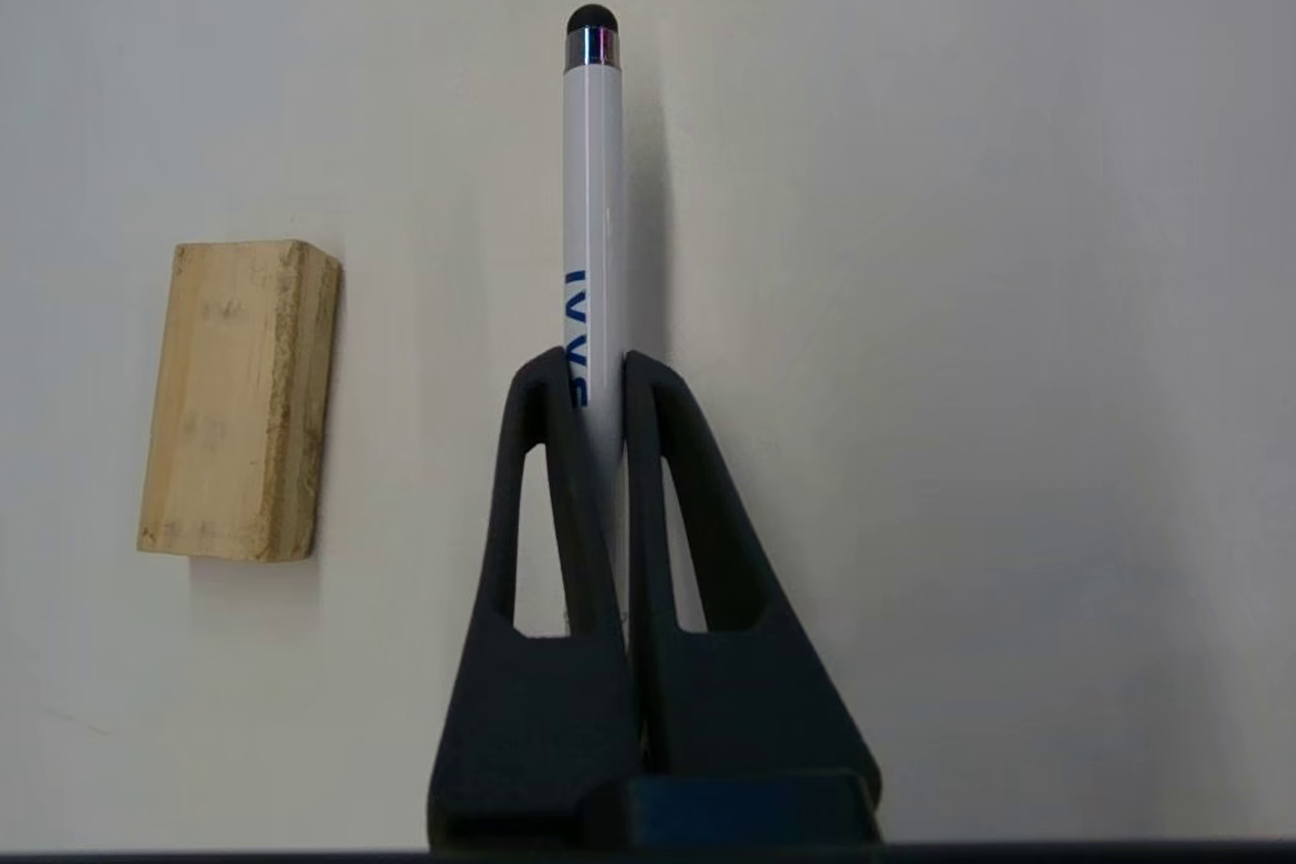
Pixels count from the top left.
Operator: need width of the small wooden block
Measure in centimeters. A rough figure will do. Leave out the unit.
Robot: 3
Operator: Figure out the length of the small wooden block. Measure in centimeters. A rough figure will do. Leave out the unit.
Robot: 6
Operator: Need to know the nearer one: the small wooden block or the pen.
Robot: pen
